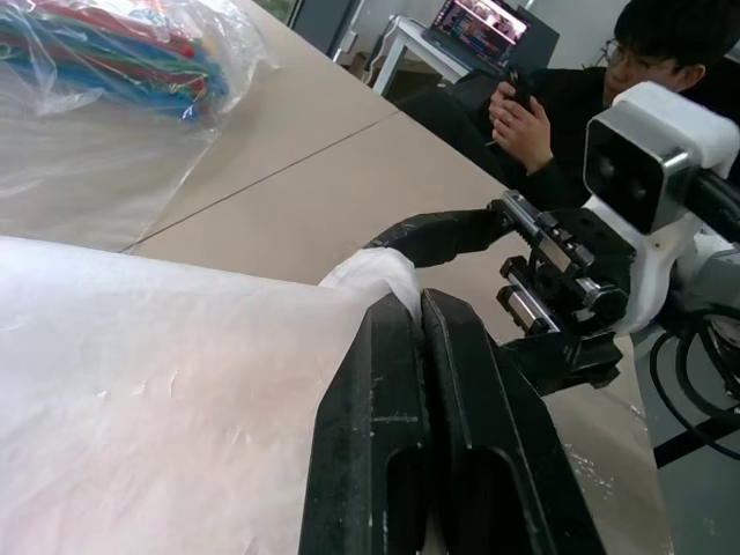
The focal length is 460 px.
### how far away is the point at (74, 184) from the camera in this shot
261 millimeters.

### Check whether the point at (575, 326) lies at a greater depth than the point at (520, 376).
Yes.

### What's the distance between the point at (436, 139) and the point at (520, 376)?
607 millimeters.

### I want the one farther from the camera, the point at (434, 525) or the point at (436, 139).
The point at (436, 139).

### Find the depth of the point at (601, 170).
181 millimeters.

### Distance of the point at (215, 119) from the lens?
371 millimeters.

